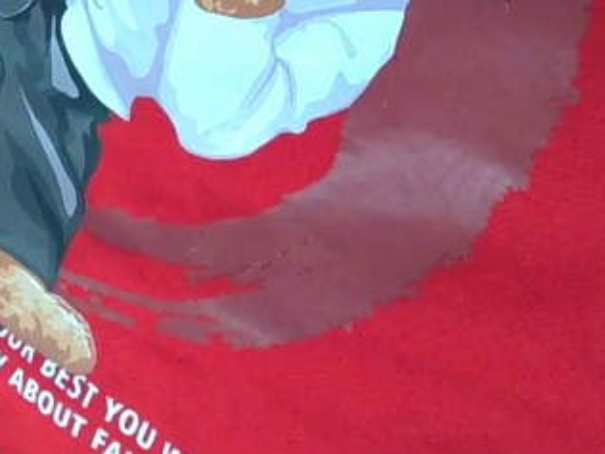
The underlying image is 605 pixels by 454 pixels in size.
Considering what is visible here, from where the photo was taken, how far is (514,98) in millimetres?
173

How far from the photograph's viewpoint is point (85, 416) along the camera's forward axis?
0.800 ft

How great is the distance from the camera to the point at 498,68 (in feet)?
0.568

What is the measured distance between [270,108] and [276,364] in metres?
0.071

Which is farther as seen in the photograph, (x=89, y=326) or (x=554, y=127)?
(x=89, y=326)

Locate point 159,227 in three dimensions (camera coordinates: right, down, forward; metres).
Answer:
(-0.042, 0.000, 0.218)

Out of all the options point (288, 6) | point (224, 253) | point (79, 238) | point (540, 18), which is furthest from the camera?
point (79, 238)

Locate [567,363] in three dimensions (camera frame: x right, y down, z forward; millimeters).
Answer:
(60, 31, 178)

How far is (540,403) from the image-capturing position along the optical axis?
0.182 m

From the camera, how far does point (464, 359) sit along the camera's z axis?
0.617 feet

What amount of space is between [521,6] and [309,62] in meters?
0.052

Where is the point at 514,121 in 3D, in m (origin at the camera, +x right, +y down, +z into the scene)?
(0.047, -0.024, 0.174)

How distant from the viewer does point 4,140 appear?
0.237 metres

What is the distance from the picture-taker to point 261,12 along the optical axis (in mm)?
193

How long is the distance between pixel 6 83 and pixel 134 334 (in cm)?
9.1

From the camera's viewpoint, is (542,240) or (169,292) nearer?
(542,240)

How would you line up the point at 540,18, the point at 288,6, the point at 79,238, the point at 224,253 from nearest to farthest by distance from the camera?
1. the point at 540,18
2. the point at 288,6
3. the point at 224,253
4. the point at 79,238

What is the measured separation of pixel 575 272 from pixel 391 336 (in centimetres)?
4.7

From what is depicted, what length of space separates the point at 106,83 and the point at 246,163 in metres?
0.051

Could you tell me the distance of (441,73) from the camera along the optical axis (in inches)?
7.02

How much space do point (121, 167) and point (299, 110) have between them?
60 mm

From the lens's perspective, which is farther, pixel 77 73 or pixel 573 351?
pixel 77 73

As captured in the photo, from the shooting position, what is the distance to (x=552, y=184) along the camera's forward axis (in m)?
0.173
